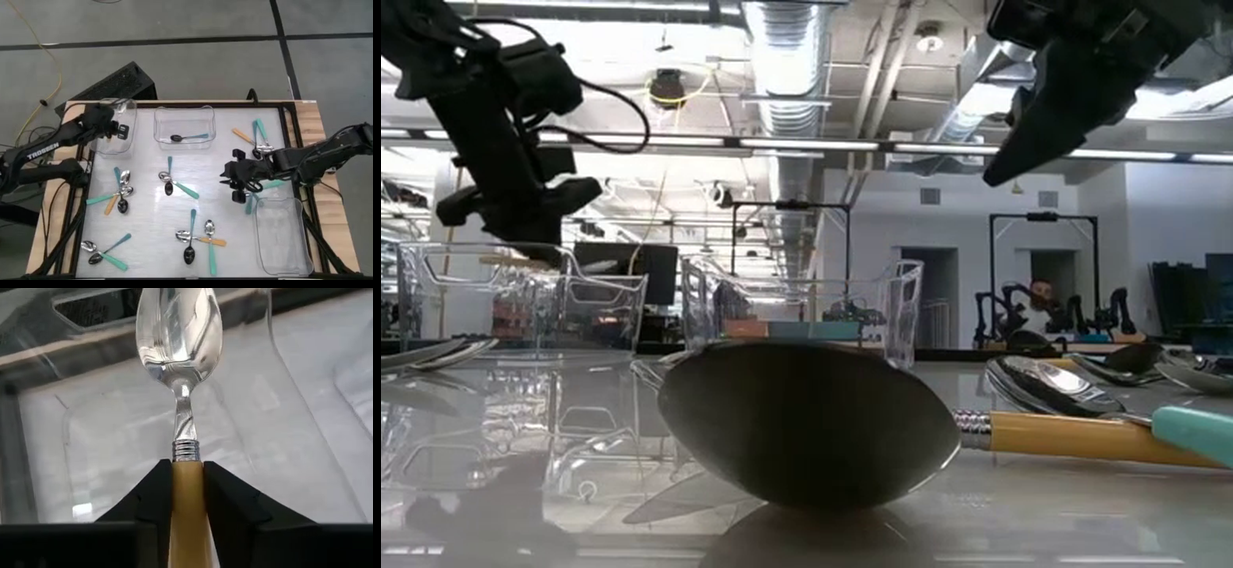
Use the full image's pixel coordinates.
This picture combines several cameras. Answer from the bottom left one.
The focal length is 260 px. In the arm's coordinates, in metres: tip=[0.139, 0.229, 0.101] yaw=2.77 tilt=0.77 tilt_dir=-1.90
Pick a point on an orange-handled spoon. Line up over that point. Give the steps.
Orange-handled spoon: at (178, 330)
Going straight down, the gripper lands at: (188, 472)
Error right in the picture ≈ -0.002 m
Error up in the picture ≈ 0.058 m
Picture right, in the arm's axes = (cos(yaw), sin(yaw)) = (cos(2.77), sin(2.77)) = (-0.932, 0.363)
Picture up, in the arm's axes = (-sin(yaw), cos(yaw)) = (-0.363, -0.932)
Move = error right × picture right + error up × picture up = -0.002 × (-0.932, 0.363) + 0.058 × (-0.363, -0.932) = (-0.019, -0.055) m
New position = tip + move = (0.139, 0.229) + (-0.019, -0.055) = (0.120, 0.174) m
Length of the move = √((-0.019)² + (-0.055)²) = 0.058 m
Lined up to begin with (within 0.02 m)? 0.058 ≥ 0.02, so no
